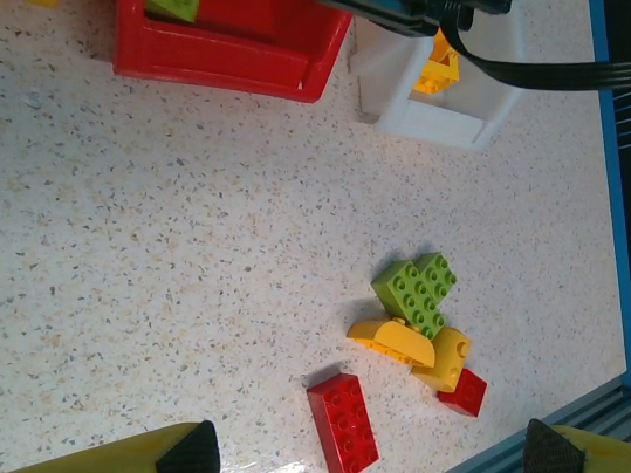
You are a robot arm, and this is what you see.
(1) To end up at the red container @ x=269, y=47, should the green lego @ x=400, y=287 be nudged left or right?
Solution: left
(2) Is the red container @ x=269, y=47 located up or down from the green lego @ x=400, y=287, as seen in the picture?
Solution: up
